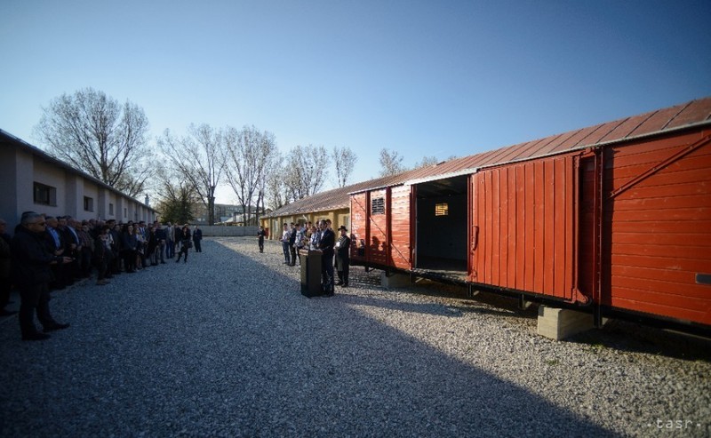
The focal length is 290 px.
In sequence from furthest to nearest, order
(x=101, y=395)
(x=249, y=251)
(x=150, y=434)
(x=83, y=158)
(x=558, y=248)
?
(x=83, y=158), (x=249, y=251), (x=558, y=248), (x=101, y=395), (x=150, y=434)

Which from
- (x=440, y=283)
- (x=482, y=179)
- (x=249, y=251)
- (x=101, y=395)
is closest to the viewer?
(x=101, y=395)

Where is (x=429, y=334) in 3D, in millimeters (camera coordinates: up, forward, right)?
(-2040, 5199, 1310)

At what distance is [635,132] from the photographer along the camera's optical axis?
423 centimetres

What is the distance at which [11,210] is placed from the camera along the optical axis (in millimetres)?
7555

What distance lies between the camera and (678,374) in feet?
12.6

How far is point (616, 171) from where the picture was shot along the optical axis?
4.34 m

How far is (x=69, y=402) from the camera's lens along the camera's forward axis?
3.07 metres

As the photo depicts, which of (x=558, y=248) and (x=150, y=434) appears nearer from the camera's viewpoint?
(x=150, y=434)

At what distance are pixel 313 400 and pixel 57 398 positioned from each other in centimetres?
272

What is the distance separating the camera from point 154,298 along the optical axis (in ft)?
24.4

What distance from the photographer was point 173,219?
4031 centimetres

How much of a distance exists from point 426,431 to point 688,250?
12.9 feet

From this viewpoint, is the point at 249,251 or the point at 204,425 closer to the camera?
the point at 204,425

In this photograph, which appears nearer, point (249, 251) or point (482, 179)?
point (482, 179)

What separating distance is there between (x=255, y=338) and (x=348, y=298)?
313cm

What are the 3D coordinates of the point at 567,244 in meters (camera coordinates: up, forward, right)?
(-0.42, 4.77, 3.43)

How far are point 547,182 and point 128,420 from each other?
6473 mm

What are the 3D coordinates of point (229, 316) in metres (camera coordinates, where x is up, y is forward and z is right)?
(-2.04, 6.16, -2.63)

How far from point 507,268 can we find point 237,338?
16.6 feet

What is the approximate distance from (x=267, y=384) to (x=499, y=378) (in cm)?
288

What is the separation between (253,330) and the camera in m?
5.38

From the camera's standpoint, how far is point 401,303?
23.9 ft
